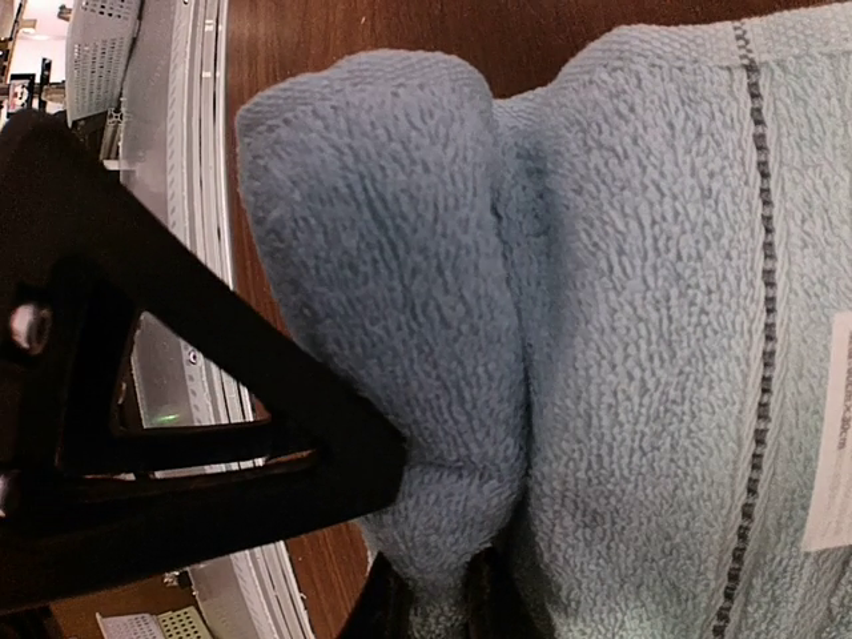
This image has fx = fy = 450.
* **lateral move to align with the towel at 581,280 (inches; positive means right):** +0.8
